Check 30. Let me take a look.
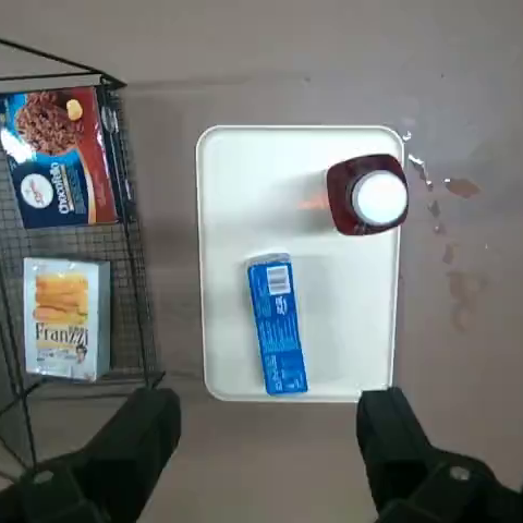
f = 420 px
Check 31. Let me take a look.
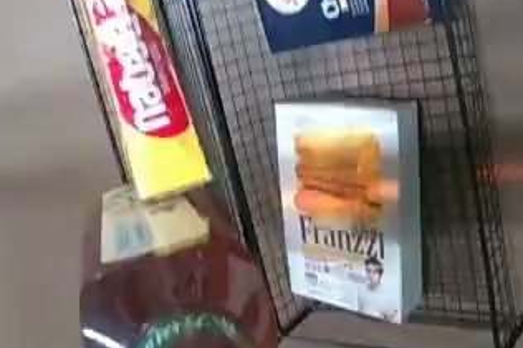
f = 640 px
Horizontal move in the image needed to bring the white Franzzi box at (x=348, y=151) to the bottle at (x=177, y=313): left.
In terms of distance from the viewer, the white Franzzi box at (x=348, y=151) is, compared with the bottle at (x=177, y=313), farther.
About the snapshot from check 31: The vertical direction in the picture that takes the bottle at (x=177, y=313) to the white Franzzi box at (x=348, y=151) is up.
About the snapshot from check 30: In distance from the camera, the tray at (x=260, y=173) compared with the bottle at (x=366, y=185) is farther.
